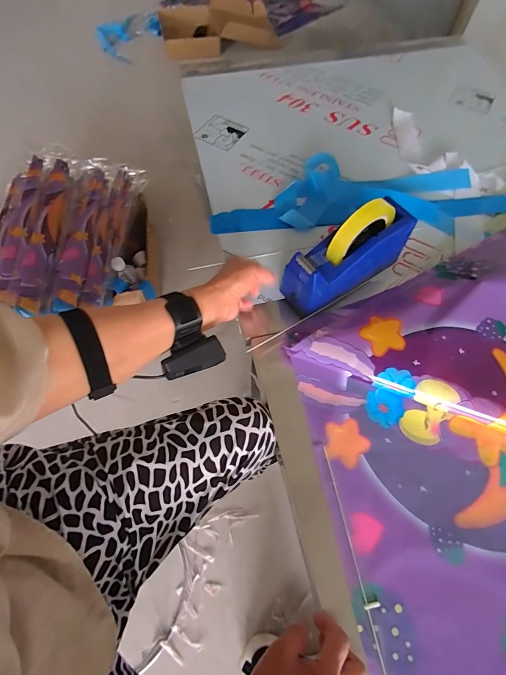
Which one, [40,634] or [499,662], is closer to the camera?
[40,634]

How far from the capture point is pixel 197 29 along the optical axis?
5.594ft

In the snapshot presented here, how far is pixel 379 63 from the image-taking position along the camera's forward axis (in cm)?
84.5

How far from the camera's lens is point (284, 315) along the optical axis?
0.551 m

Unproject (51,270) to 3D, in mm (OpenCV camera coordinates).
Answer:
(-452, -148, 745)

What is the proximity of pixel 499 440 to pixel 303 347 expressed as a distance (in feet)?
0.955

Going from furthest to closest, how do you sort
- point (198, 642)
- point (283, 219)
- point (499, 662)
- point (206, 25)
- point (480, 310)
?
1. point (206, 25)
2. point (198, 642)
3. point (283, 219)
4. point (480, 310)
5. point (499, 662)

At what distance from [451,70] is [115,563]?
118.6 cm

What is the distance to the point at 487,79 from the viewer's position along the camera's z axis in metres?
0.804

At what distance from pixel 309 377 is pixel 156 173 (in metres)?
1.241

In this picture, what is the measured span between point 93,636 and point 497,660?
41.4cm

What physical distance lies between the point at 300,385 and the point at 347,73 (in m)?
0.827

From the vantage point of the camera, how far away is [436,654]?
34.0 cm

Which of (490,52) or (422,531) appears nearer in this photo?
(422,531)

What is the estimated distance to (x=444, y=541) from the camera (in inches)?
15.12

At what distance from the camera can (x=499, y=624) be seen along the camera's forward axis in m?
0.349

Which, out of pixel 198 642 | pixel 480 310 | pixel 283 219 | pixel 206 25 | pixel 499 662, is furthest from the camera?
pixel 206 25

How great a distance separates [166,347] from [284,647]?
31.8 centimetres

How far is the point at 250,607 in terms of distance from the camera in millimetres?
701

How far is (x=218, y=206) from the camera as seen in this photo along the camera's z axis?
2.235 ft

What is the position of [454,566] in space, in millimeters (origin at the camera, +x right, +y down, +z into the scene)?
(232, 264, 371)

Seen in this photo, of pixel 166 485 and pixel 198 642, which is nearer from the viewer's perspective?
pixel 166 485

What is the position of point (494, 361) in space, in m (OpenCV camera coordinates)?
(0.329, 0.034, 0.444)
